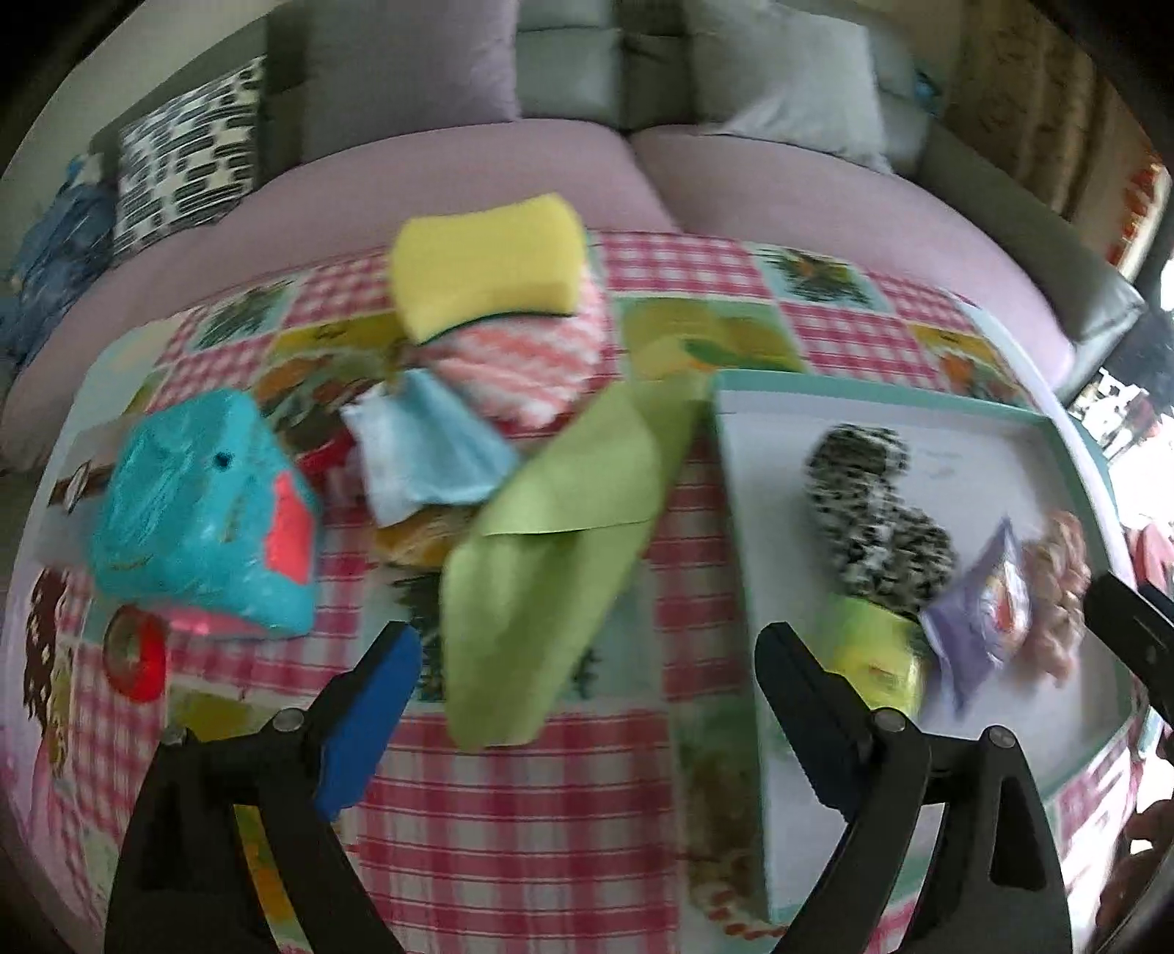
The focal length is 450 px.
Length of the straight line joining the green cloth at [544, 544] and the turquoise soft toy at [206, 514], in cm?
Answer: That's roughly 12.4 centimetres.
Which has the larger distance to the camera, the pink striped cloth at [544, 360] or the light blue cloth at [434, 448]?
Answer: The more distant is the pink striped cloth.
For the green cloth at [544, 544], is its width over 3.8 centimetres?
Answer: yep
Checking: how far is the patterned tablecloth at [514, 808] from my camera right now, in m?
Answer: That's 0.137 metres.
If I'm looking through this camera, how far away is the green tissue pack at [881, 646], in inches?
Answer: Close to 5.4 inches.
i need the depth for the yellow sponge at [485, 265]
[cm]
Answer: It's roughly 18.8 centimetres from the lens.
